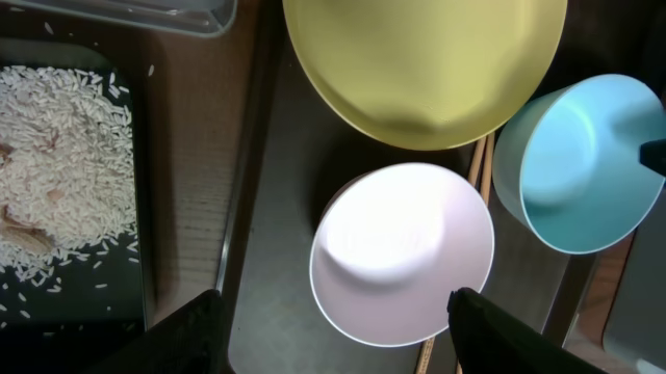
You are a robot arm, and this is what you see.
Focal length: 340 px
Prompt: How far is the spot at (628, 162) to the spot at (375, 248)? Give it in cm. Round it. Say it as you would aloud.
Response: Twenty centimetres

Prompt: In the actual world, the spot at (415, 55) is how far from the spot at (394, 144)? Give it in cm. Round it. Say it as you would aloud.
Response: Seven centimetres

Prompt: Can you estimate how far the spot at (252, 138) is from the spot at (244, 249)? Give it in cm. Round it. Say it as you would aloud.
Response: Eight centimetres

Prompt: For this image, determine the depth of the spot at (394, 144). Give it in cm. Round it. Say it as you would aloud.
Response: Twenty-one centimetres

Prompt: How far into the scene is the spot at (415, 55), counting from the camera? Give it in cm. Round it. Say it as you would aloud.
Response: Twenty-three centimetres

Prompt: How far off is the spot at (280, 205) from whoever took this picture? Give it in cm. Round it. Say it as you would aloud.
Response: Twenty-three centimetres

